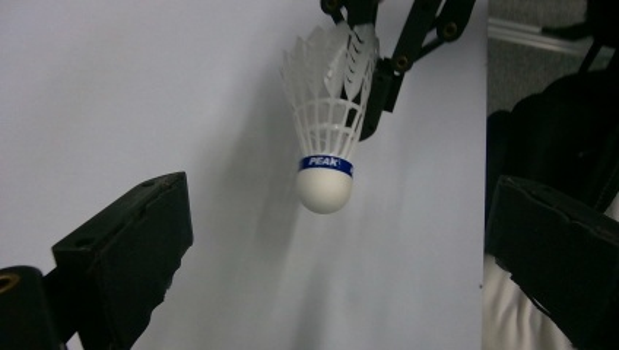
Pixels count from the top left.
Query: Before the grasp: does the white plastic shuttlecock fit within a 20mm grip aperture?
Result: No.
Query: Work out how long the white plastic shuttlecock is. Tell me briefly.
Result: About 84mm, I think.
Query: Guess how far the white plastic shuttlecock is from the lens. Tell me briefly.
Result: About 143mm.
